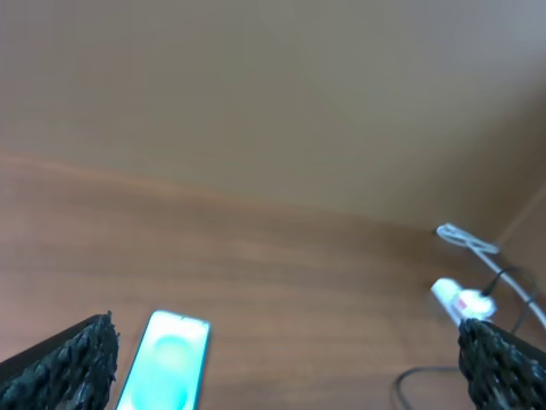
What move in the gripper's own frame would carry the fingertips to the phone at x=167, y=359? 135 millimeters to the left / 243 millimeters down / 206 millimeters forward
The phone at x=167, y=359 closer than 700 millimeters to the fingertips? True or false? true
